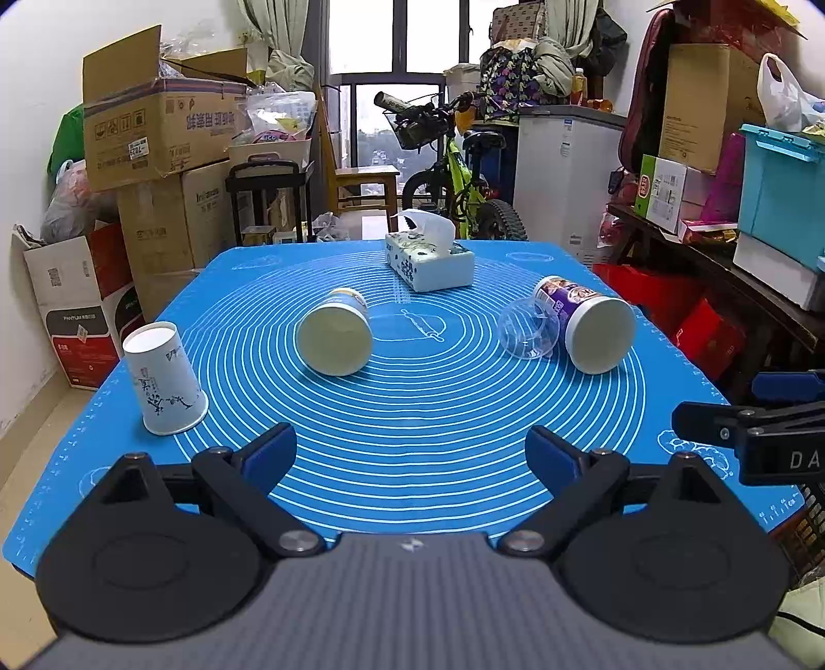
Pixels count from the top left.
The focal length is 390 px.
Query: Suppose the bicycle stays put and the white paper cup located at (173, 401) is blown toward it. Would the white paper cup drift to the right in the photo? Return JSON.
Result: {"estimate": "yes"}
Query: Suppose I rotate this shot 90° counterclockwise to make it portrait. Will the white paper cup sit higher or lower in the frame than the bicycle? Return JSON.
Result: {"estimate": "lower"}
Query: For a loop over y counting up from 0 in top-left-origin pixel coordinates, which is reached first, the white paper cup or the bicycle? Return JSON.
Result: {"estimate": "the bicycle"}
